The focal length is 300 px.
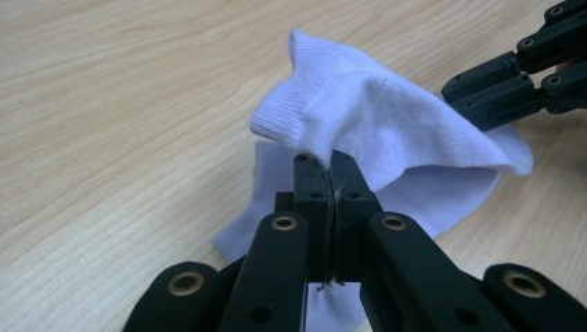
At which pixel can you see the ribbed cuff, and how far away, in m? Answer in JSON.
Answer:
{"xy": [294, 104], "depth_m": 0.097}

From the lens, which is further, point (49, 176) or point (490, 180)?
point (490, 180)

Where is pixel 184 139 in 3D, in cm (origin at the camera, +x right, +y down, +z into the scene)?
(-6.3, -1.6, 17.3)

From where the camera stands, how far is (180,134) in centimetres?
17.4

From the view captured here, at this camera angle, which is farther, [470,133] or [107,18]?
[107,18]

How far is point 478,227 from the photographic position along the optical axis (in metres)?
0.164

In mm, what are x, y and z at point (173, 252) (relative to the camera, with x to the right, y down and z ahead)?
(-56, 40, 139)

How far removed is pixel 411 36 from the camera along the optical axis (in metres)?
0.255

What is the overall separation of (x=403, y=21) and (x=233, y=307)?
0.287 meters

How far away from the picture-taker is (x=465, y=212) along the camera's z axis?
16.7 cm

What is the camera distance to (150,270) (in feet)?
0.440

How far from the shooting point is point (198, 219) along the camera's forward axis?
14.9cm

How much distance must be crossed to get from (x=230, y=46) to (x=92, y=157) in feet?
0.395

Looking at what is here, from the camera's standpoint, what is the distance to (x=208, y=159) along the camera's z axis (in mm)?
168

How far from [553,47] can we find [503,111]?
4.3 centimetres

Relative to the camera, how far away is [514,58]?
0.168 m

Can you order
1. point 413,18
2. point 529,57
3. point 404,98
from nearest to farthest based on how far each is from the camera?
point 404,98, point 529,57, point 413,18
